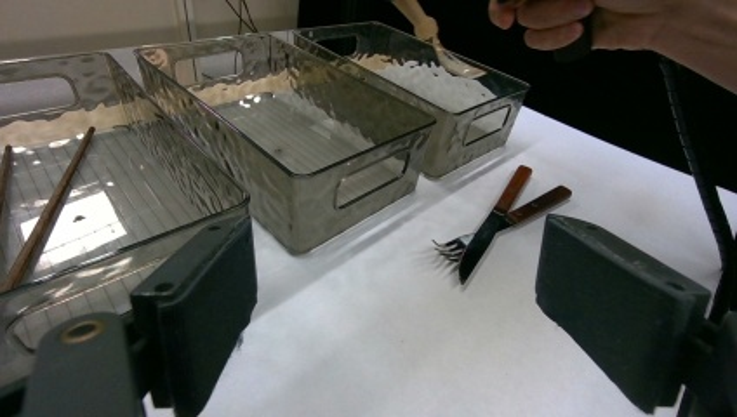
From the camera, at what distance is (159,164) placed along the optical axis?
345 millimetres

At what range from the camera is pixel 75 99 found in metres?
0.35

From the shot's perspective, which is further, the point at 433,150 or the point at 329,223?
the point at 433,150

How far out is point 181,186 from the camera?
1.032 ft

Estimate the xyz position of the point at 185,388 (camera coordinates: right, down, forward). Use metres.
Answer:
(-0.033, 0.032, 0.067)

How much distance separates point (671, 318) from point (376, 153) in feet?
0.76

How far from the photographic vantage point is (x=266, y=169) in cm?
25.9

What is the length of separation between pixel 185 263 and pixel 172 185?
288mm

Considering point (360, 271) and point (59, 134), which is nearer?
point (360, 271)

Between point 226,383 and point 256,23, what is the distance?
1.74 metres

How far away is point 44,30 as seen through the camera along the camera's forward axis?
109.5 centimetres

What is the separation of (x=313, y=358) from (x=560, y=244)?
18.1 centimetres

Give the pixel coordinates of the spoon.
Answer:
(433,40)

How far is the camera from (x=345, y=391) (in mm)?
215

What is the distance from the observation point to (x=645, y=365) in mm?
67

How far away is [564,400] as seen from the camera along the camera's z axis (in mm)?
227

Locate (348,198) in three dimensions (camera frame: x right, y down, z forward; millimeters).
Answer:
(-18, -9, 341)

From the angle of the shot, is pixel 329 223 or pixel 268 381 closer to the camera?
pixel 268 381
